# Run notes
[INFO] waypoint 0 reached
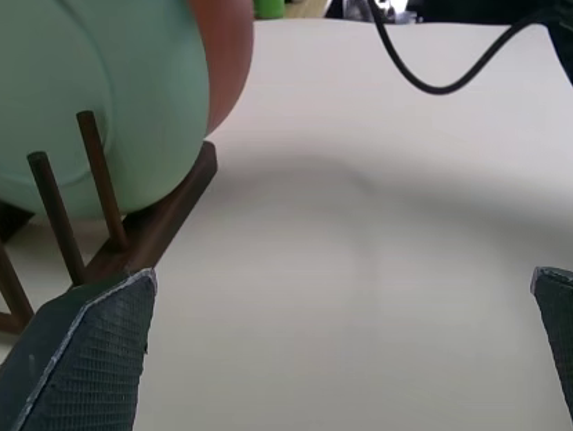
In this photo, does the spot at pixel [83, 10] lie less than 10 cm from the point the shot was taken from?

nope

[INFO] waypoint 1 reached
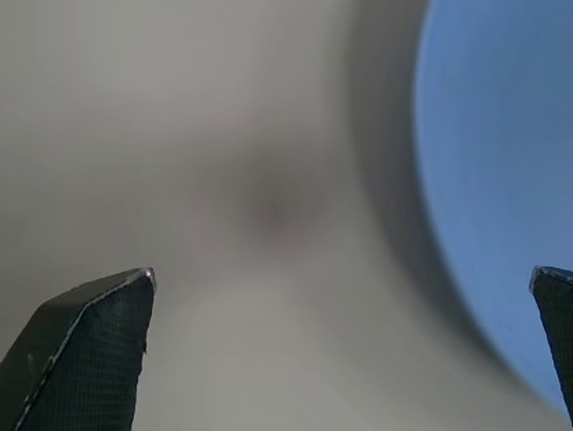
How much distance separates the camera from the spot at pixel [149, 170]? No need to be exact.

roughly 13 cm

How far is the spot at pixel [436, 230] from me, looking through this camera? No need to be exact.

roughly 15 cm

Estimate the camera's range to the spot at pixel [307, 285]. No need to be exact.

roughly 14 cm

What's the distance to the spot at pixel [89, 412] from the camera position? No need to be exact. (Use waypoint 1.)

roughly 7 cm

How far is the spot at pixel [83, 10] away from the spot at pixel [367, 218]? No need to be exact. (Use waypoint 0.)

roughly 19 cm

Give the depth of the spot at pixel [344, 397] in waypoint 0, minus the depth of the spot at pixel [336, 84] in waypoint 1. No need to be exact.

8 cm

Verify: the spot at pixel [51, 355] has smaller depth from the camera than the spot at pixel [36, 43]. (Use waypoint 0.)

yep

